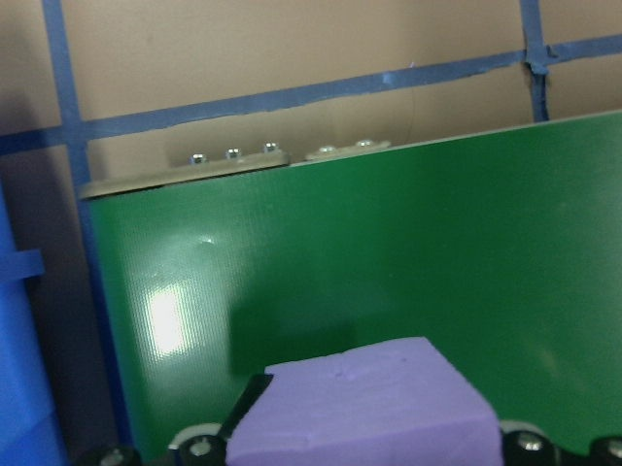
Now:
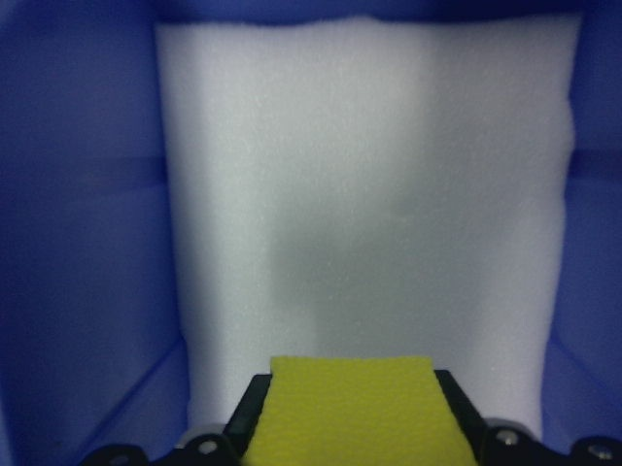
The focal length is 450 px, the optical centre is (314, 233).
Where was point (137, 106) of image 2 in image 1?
out of view
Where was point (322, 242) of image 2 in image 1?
out of view
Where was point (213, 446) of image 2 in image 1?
on the gripper
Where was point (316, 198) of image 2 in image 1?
out of view
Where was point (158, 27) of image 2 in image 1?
out of view
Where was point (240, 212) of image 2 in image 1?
out of view
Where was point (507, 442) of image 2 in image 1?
on the gripper
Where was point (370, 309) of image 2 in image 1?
out of view
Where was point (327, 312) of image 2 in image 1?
out of view
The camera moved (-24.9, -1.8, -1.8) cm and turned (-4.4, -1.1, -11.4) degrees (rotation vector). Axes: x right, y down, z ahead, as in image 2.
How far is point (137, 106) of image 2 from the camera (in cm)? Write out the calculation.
Same point in image 1: out of view, so can't triangulate
Estimated depth ≈ 18.0 cm
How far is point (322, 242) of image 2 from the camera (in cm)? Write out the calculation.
Same point in image 1: out of view, so can't triangulate
Estimated depth ≈ 23.8 cm
